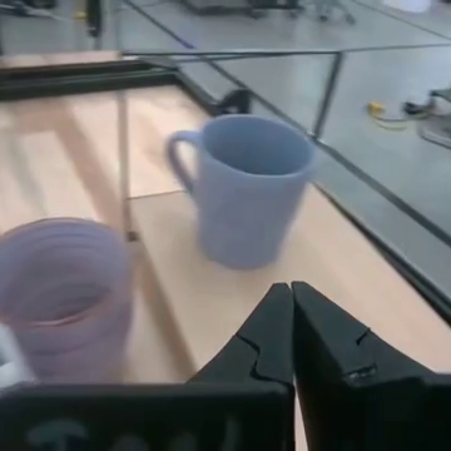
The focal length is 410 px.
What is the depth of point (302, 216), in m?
0.39
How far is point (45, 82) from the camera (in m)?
0.61
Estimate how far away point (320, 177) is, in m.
2.17
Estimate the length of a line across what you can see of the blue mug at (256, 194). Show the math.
True size: about 11.4 cm
Endpoints: (227, 115), (278, 253)
Size in the image = sqrt((278 - 227)^2 + (253 - 115)^2) = 147 px
